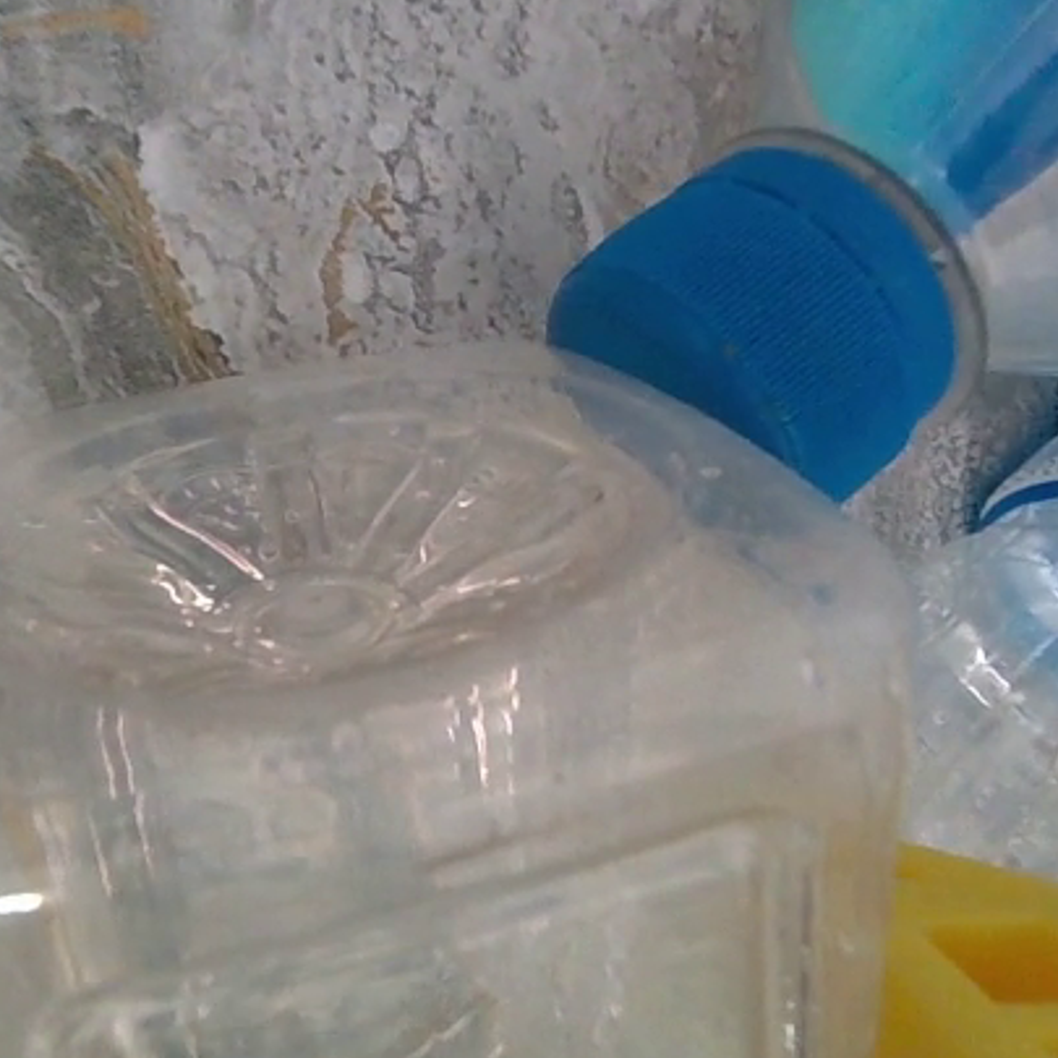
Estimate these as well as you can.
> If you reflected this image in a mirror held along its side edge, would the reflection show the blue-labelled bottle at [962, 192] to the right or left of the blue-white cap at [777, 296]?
Left
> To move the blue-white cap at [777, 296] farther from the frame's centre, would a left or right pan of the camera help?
Left
